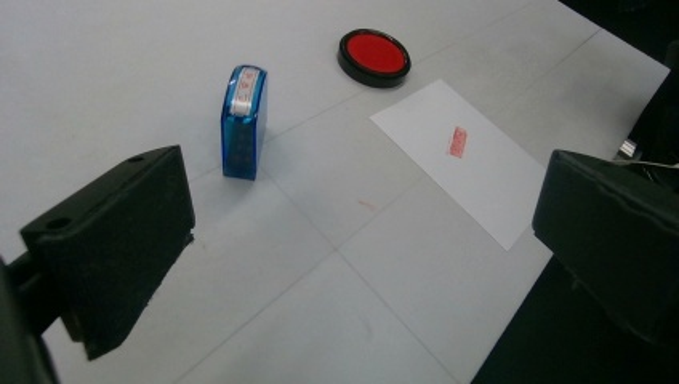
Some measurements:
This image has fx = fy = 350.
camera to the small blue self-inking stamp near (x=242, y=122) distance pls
Depth: 187 mm.
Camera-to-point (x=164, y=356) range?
It's roughly 166 mm from the lens.
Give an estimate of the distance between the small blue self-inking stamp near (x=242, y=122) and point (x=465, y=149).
They're about 195 mm apart.
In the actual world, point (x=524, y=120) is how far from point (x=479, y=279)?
I get 190 mm.
